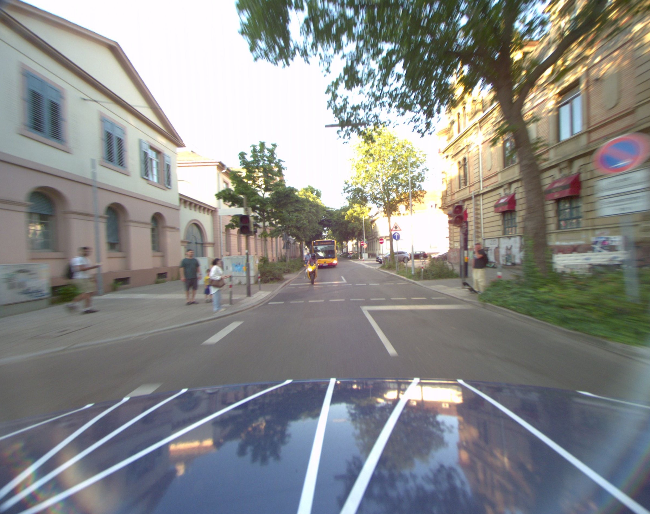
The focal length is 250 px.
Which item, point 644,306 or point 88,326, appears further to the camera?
point 88,326

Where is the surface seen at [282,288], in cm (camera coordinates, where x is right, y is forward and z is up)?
(-215, 1284, -160)

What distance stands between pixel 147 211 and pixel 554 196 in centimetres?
1956

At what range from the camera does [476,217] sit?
1695 cm

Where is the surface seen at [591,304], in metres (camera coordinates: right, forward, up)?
(4.77, 4.24, -0.85)

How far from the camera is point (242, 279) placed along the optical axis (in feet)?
42.9

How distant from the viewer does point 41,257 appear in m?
8.60

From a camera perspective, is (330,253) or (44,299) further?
(330,253)

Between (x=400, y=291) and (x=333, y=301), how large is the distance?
11.3ft

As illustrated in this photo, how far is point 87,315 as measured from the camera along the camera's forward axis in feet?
23.6

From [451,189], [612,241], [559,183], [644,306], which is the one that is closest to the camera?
[644,306]

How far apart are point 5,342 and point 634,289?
13344mm

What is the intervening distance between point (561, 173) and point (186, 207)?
21.3 metres

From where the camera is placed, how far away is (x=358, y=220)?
1964 inches

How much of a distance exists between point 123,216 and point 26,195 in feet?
12.5

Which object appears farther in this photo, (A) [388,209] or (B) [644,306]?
(A) [388,209]

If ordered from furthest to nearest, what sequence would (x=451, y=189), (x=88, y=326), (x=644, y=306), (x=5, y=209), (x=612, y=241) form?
(x=451, y=189), (x=612, y=241), (x=5, y=209), (x=88, y=326), (x=644, y=306)

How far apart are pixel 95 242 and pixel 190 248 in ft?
27.9

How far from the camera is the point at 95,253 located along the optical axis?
9.91 meters

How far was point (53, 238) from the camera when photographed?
9.14m

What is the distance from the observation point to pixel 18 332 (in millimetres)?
6144

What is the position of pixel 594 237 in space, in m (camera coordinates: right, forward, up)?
(10.85, 9.53, 0.79)

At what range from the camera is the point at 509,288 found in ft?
21.8
